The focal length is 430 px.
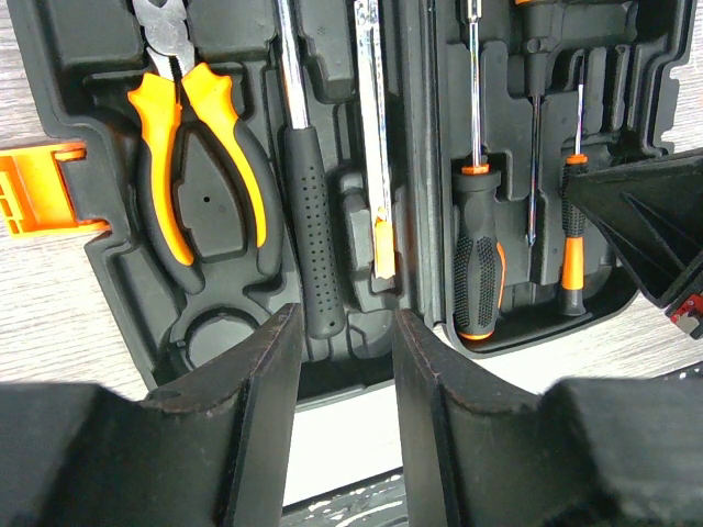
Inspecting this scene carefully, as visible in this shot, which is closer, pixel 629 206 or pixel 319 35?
pixel 319 35

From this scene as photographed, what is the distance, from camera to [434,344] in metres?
0.106

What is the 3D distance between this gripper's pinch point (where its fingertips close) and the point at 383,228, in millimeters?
72

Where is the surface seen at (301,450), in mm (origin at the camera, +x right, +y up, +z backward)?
(-32, -118, -273)

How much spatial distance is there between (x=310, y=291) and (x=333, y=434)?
0.371ft

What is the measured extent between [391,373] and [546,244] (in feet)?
0.378

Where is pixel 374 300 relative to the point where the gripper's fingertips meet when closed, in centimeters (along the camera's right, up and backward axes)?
(1.4, -0.2, -8.1)

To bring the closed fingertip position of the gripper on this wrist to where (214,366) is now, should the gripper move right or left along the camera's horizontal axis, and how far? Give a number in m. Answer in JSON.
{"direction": "left", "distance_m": 0.027}

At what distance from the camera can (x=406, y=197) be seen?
206 millimetres

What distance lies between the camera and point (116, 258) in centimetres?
17.5

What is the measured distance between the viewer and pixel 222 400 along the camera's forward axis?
6.7 cm

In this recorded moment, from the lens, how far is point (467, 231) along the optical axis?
0.225 metres

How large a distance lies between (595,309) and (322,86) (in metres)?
0.221

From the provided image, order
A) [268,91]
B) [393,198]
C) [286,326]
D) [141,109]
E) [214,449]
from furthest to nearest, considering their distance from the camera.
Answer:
[393,198]
[268,91]
[141,109]
[286,326]
[214,449]

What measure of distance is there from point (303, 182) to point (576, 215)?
6.16 inches

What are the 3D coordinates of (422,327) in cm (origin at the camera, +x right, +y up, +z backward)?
(2.0, -1.7, -12.1)

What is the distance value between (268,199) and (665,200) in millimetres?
173

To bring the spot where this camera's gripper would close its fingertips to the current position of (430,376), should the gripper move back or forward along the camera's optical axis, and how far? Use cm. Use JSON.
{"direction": "back", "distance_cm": 6.3}

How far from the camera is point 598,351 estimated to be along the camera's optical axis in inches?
12.87

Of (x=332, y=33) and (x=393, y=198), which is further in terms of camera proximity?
(x=393, y=198)

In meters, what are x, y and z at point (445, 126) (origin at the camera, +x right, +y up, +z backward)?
(0.043, 0.064, -0.199)

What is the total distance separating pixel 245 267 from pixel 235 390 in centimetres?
14.1

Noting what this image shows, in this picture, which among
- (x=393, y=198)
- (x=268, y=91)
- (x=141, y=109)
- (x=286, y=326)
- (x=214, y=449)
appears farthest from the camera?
(x=393, y=198)

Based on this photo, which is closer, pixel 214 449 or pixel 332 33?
pixel 214 449

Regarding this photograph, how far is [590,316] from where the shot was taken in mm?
271

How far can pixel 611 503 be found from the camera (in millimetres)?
31

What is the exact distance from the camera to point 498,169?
22.6 cm
